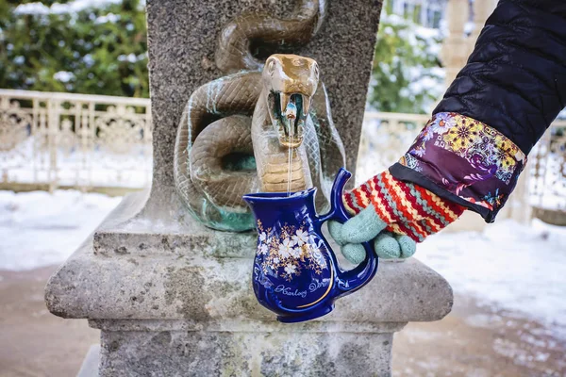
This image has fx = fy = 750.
Between the knitted glove near 391,218 and the blue ceramic jug near 302,254, what's the distance? Report lengths in inches. About 3.8 inches
Let me know the depth of the colorful patterned sleeve near 463,163. Report lengths in inches. About 27.6 inches
Find the distance between the jug handle and the camera. Report lengths in inches. About 29.4 inches
Distance of the blue ceramic jug from the lens? Report lengths in inches. About 29.6 inches
At what distance from the camera does the spot at pixel 228,109 appear? Report lengths in inches. About 38.0 inches
How far from the colorful patterned sleeve near 463,163 is the cobra head near 290,94? Report lengths in inches. About 7.8 inches
From the camera, how far is the cobra head? Report lengths in inches. About 31.1 inches
Is the spot at pixel 342,59 in excess of 20 inches from the lens? True or false? True
